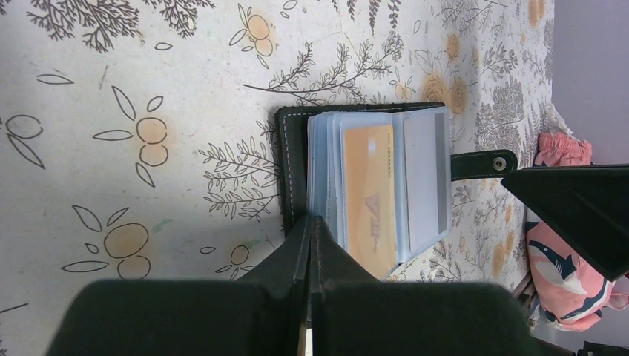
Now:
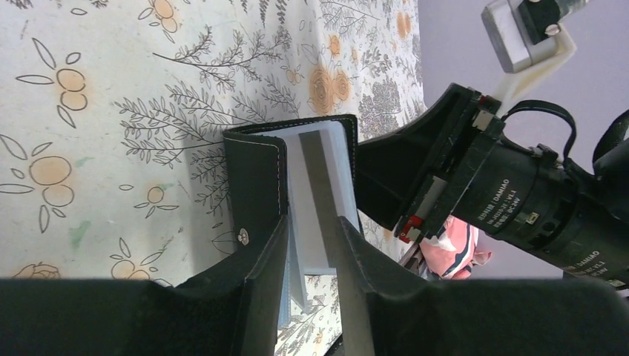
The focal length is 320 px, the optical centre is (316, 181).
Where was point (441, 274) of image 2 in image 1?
[560, 316]
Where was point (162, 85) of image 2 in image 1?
[253, 123]
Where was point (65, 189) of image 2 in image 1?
[142, 260]
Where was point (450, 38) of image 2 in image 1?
[600, 19]
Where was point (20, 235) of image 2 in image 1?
hidden
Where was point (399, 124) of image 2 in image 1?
[520, 134]
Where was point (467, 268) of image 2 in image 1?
[598, 312]
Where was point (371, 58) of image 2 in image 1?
[495, 56]
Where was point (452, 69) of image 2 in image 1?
[597, 60]
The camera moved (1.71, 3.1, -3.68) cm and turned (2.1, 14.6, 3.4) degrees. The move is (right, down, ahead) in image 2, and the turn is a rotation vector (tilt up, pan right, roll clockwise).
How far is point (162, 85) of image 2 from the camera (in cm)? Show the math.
Same point in image 1: (253, 123)
Lens distortion: small
Corrected for the turn = (253, 123) rotated by (-2.1, -14.6, -3.4) degrees = (159, 137)
Parallax in y = 137 − 85 = 52 px
Pixels from centre = 137 − 181 = -44 px
Depth = (focal length × move down − pixels from centre × move ahead) / parallax = (320 × 3.1 − (-44) × (-3.68)) / 52 = (992 − 161.92) / 52 = 830.08 / 52 = 16.0 cm
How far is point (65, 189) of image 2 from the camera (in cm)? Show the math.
Same point in image 1: (142, 260)
Lens distortion: small
Corrected for the turn = (142, 260) rotated by (-2.1, -14.6, -3.4) degrees = (20, 305)
Parallax in y = 305 − 189 = 116 px
Pixels from centre = 305 − 181 = 124 px
Depth = (focal length × move down − pixels from centre × move ahead) / parallax = (320 × 3.1 − 124 × (-3.68)) / 116 = (992 − (-456.32)) / 116 = 1448.32 / 116 = 12.5 cm
